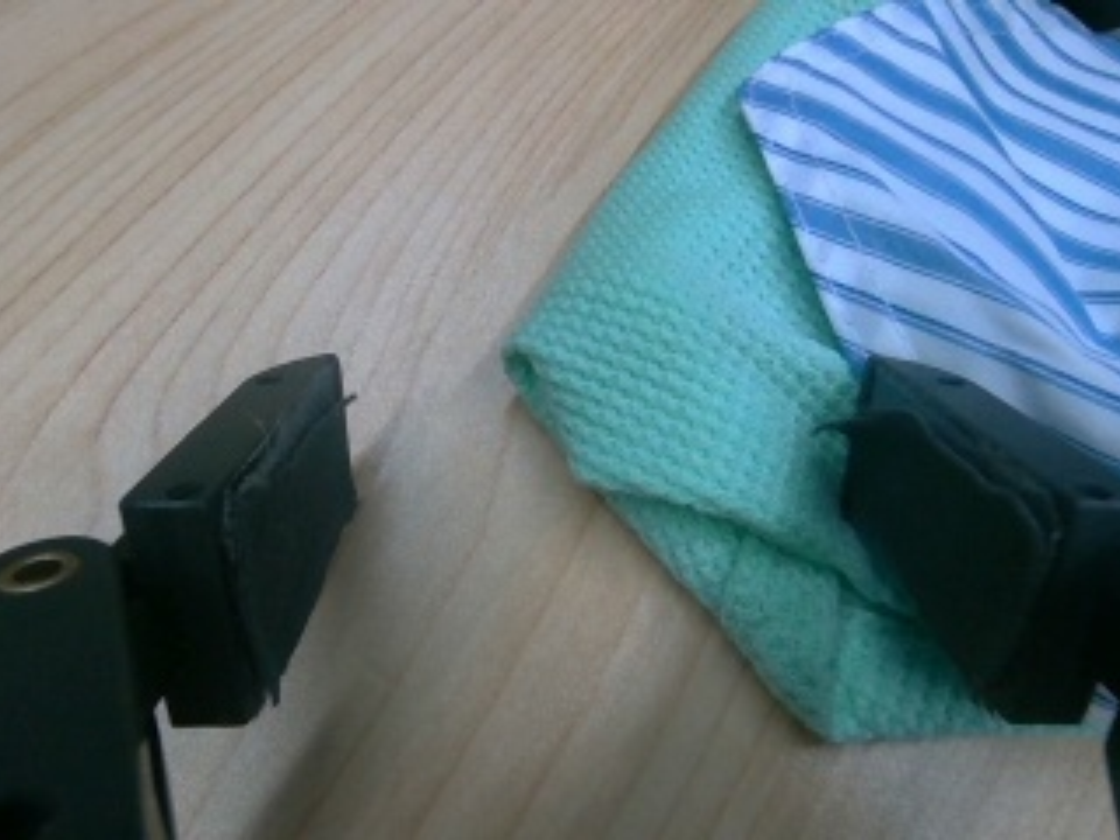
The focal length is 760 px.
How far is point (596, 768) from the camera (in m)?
0.093
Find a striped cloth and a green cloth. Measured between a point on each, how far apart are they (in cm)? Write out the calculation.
Striped cloth: pixel (1065, 211), depth ≈ 11.8 cm
Green cloth: pixel (680, 456), depth ≈ 8.9 cm
Offset across the image ≈ 7.5 cm
Depth offset = 11.8 - 8.9 = 2.9 cm
Straight-line distance = √(offset across the image² + depth offset²) = √(7.5² + 2.9²) = 8.0 cm
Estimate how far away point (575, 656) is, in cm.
9.8
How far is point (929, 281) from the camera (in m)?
0.096
